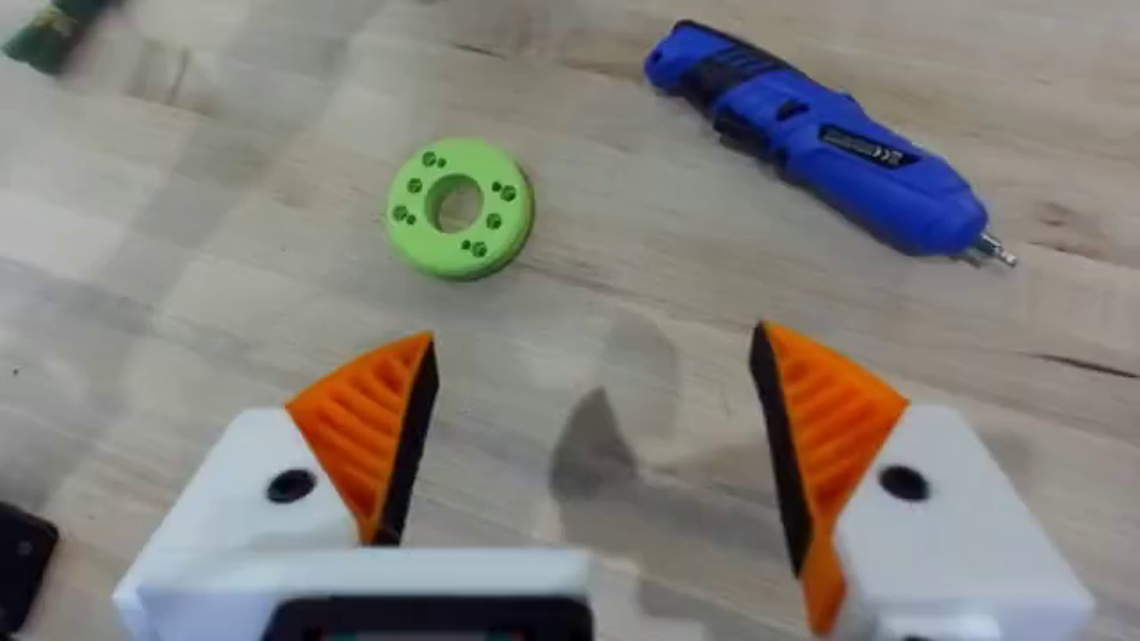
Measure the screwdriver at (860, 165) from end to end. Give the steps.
True size ≈ 23.7 cm
Edge pixels: (663, 38), (1015, 265)
Size in pixels = √((1015 - 663)² + (265 - 38)²) = 419 px
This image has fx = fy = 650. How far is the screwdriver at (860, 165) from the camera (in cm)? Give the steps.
Depth = focal length × true size / size in pixels = 650 × 23.7 / 419 = 36.8 cm
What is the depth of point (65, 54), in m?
0.495
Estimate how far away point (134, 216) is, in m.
0.459
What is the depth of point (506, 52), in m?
0.440
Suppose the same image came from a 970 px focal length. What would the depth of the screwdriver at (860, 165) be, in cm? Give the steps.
Depth = focal length × true size / size in pixels = 970 × 23.7 / 419 = 54.9 cm
